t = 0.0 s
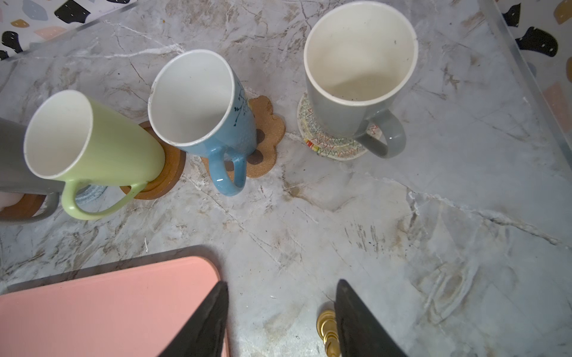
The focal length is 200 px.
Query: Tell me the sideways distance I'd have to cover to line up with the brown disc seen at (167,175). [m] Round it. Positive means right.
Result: -0.15
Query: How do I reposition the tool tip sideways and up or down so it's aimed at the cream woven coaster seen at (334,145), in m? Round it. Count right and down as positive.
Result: [0.07, -0.01]
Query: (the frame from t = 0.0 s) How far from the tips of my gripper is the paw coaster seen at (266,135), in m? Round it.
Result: 0.20
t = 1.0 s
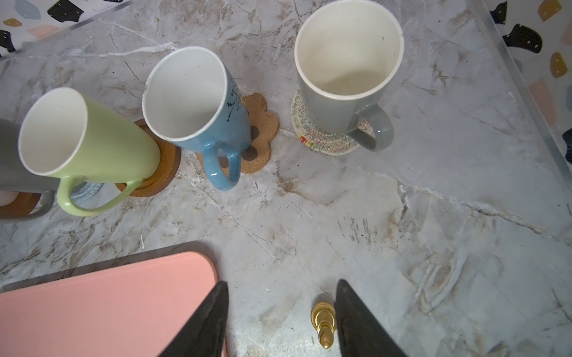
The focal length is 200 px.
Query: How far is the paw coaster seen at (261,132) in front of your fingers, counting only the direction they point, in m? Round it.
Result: 0.20
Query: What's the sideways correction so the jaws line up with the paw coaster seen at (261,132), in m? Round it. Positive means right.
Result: -0.02
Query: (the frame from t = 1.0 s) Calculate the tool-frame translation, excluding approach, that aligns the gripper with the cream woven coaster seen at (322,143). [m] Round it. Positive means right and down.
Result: [0.05, -0.01]
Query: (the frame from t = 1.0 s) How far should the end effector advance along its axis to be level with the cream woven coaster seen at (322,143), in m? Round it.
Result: 0.18
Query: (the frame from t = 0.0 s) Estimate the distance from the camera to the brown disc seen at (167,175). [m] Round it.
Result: 0.27
